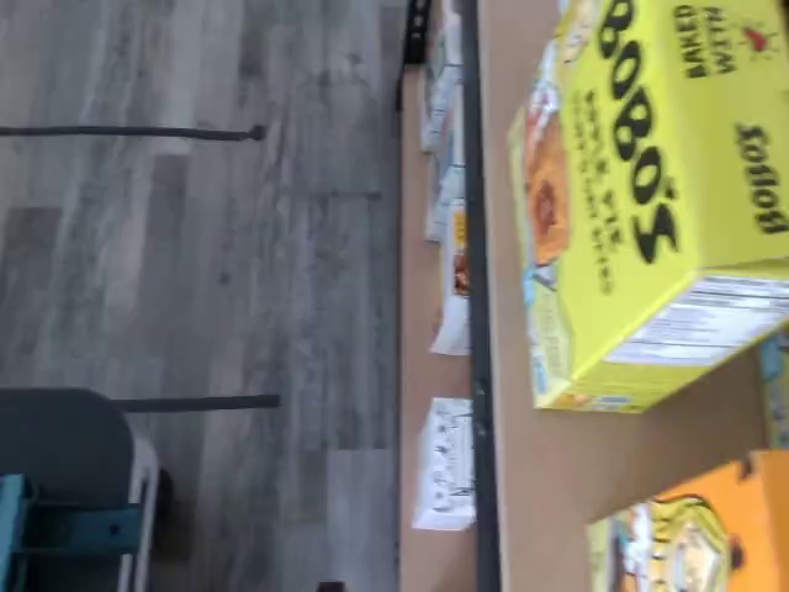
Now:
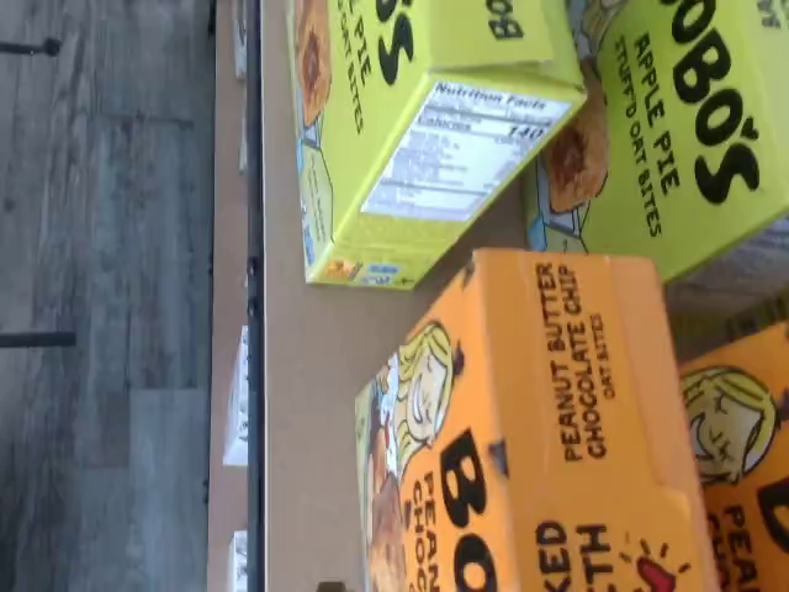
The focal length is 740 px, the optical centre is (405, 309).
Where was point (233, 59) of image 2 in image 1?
[419, 135]
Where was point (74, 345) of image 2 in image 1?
[279, 407]
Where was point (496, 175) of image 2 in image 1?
[747, 334]
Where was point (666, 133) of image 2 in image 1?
out of view
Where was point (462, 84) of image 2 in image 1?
[730, 276]
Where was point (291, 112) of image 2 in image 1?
[516, 244]
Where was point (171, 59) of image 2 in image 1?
[362, 138]
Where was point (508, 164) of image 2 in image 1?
[761, 326]
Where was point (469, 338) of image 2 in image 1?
[750, 539]
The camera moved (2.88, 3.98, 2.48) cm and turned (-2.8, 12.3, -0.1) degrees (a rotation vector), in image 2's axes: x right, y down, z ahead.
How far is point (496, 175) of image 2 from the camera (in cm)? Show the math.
Same point in image 1: (747, 334)
Lens distortion: small
With the camera's turn undone = (747, 334) rotated by (2.8, -12.3, 0.1) degrees = (569, 298)
Parallax in y = 298 - 175 = 123 px
Pixels from centre = 298 - 309 = -11 px
Depth = (focal length * move down - pixels from centre * move ahead) / parallax = (740 * 3.98 - (-11) * 2.48) / 123 = (2945.2 - (-27.28)) / 123 = 2972.48 / 123 = 24.2 cm
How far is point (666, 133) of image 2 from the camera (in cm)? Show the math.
Same point in image 1: out of view, so can't triangulate
Estimated depth ≈ 26.3 cm
